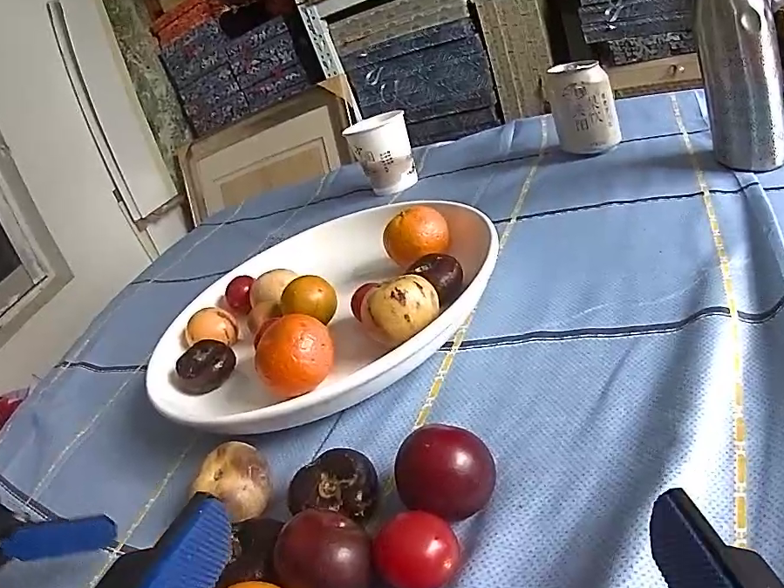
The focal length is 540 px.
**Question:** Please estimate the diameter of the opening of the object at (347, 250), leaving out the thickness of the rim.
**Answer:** 23.4 cm

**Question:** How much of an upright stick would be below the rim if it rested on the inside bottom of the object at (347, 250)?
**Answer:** 3.0 cm

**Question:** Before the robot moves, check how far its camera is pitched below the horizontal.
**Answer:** 26°

